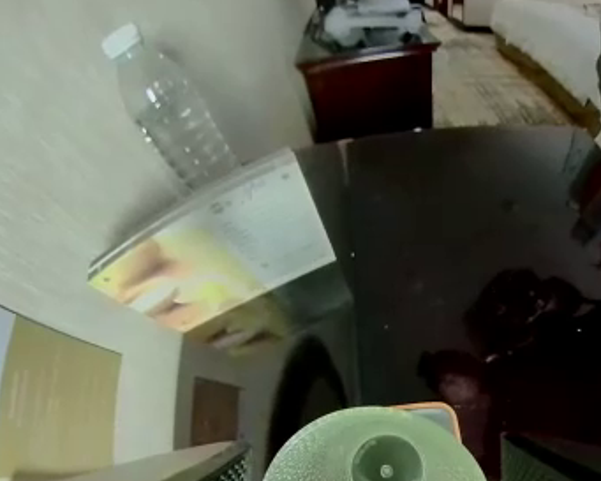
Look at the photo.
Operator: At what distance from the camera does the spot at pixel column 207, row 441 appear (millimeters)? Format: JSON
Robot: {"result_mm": 190}
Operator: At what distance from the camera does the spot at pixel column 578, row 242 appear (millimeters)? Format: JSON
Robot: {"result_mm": 172}
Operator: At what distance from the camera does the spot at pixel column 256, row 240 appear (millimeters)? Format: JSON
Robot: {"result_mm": 207}
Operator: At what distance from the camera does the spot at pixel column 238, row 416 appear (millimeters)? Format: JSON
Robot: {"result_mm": 194}
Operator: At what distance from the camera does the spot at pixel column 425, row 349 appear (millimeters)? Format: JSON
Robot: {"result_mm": 172}
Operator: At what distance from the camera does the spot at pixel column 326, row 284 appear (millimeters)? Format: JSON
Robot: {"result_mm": 238}
